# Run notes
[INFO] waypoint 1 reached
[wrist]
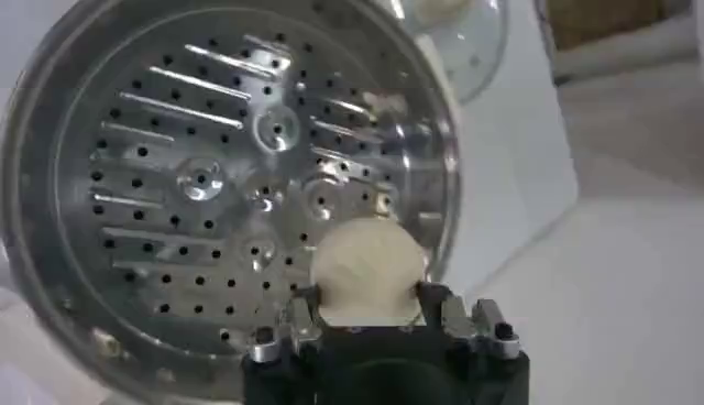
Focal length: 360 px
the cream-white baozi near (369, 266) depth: 20 centimetres
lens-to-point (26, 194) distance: 19 centimetres
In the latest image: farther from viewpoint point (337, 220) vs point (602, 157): Point (602, 157)
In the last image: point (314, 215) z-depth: 32 centimetres
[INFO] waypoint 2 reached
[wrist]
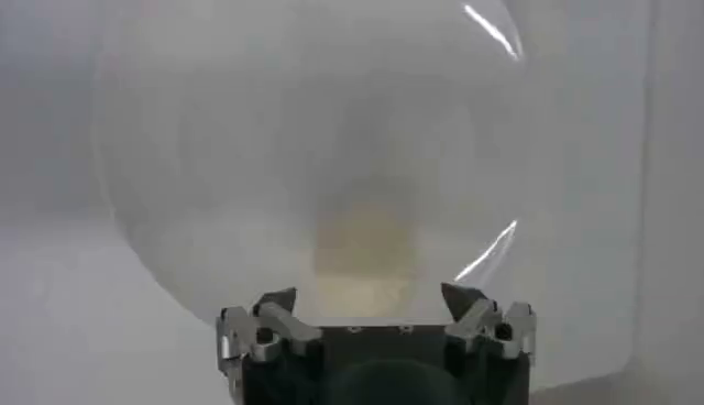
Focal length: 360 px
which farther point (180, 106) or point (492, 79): Point (492, 79)
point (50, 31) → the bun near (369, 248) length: 25 centimetres
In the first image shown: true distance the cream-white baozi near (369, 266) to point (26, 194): 19 centimetres
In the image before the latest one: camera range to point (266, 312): 31 centimetres
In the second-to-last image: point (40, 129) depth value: 20 centimetres
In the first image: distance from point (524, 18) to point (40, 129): 70 centimetres
